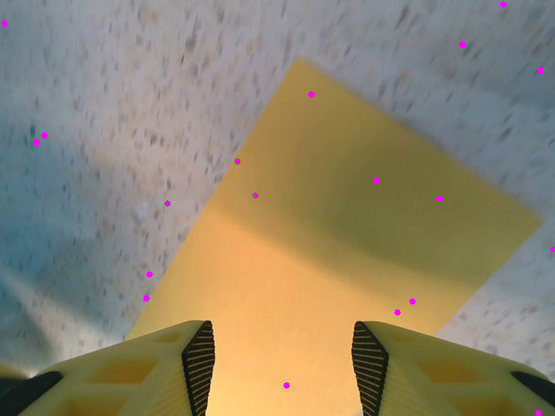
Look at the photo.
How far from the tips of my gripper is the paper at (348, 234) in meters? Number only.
0.047
